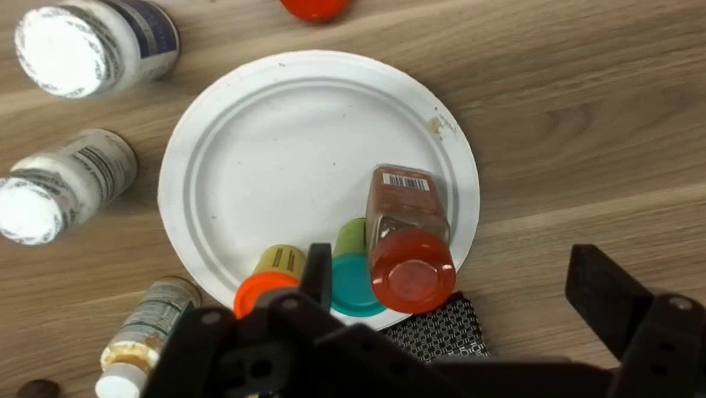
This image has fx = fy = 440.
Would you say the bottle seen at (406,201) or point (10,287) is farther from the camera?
point (10,287)
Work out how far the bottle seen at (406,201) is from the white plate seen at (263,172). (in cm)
11.3 cm
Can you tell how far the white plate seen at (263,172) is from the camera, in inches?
12.4 in
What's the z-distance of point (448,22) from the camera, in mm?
271 mm
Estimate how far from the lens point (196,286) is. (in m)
0.360 m
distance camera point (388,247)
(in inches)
8.5 in
